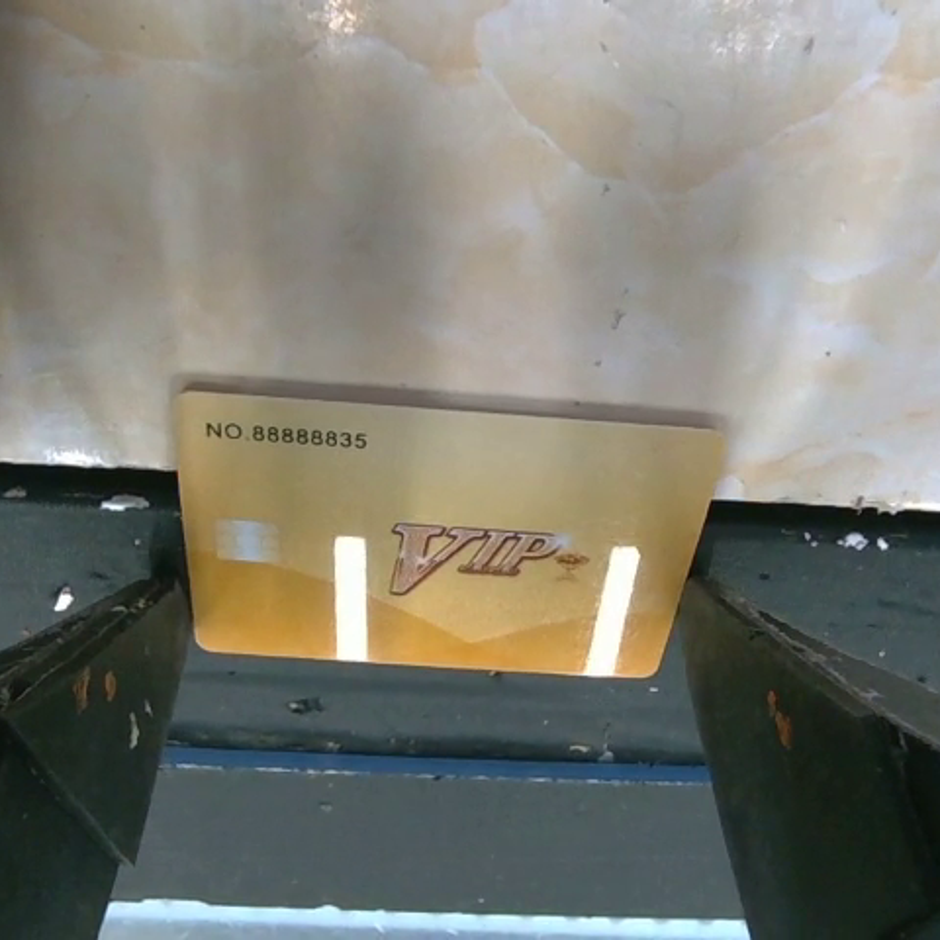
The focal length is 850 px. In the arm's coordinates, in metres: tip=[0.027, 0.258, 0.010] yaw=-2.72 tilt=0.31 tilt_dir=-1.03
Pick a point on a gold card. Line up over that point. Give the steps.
Gold card: at (420, 537)
Spot straight below the gripper: (424, 592)
Gap right in the image ≈ 0.000 m
Gap up in the image ≈ 0.012 m
Image right, in the arm's axes = (cos(yaw), sin(yaw)) = (cos(-2.72), sin(-2.72)) = (-0.912, -0.409)
Image up, in the arm's axes = (-sin(yaw), cos(yaw)) = (0.409, -0.912)
Move = gap right * image right + gap up * image up = 0.000 * (-0.912, -0.409) + 0.012 * (0.409, -0.912) = (0.005, -0.011) m
New position = tip + move = (0.027, 0.258) + (0.005, -0.011) = (0.032, 0.247) m
Length of the move = sqrt(0.005^2 + (-0.011)^2) = 0.012 m
Lined up already (within 0.02 m)? 0.012 < 0.02, so yes
